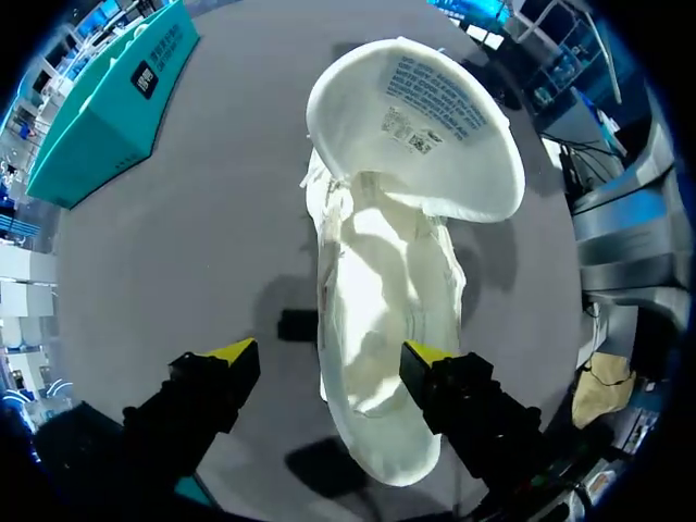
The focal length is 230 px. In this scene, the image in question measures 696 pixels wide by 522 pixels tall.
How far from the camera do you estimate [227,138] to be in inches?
8.47

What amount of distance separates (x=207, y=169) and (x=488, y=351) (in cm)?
36.6

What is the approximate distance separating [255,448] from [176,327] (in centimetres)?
15.8

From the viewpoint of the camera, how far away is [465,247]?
207 millimetres

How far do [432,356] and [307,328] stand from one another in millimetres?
129

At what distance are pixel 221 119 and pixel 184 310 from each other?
22.9cm

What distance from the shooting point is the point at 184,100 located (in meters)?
0.223

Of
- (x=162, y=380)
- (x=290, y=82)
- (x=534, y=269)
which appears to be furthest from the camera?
(x=290, y=82)

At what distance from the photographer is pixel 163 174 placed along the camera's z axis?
0.209 m

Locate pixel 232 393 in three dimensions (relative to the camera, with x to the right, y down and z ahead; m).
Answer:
(-0.042, 0.051, 0.070)

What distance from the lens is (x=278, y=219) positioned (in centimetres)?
20.6

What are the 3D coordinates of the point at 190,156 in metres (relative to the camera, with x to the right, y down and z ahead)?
(-0.180, -0.125, 0.212)

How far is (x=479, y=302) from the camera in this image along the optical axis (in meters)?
0.201

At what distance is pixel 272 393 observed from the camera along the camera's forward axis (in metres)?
0.187

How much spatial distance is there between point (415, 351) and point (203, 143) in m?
0.295

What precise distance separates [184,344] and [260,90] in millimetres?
315

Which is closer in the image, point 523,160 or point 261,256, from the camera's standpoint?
point 261,256

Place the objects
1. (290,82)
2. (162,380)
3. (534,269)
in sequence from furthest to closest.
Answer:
(290,82) > (534,269) > (162,380)

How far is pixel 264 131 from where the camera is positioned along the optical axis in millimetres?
217

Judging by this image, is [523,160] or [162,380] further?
[523,160]

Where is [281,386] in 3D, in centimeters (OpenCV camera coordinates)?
(-5.6, 11.9, 18.8)

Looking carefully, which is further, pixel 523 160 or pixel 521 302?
pixel 523 160

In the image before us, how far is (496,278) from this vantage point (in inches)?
8.03
